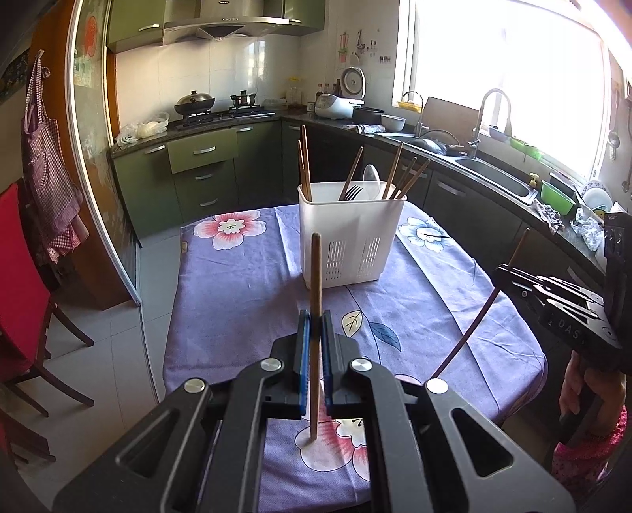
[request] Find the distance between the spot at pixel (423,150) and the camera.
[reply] approx. 89.7 centimetres
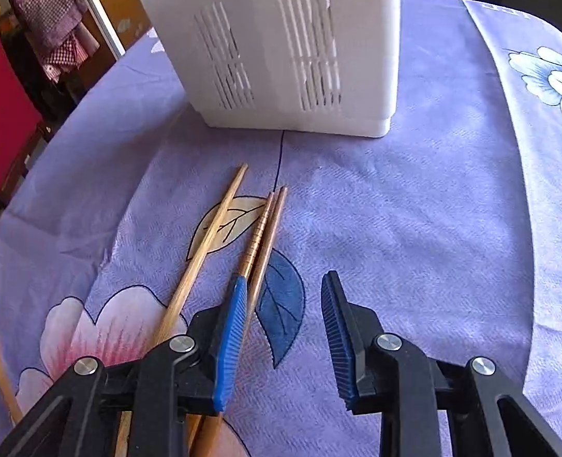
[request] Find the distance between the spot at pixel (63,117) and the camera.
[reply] approx. 180.1 centimetres
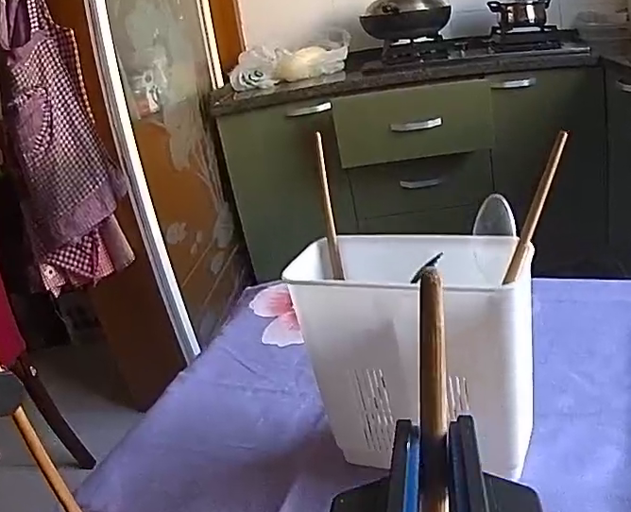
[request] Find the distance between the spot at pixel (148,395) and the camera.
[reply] approx. 170.9 centimetres
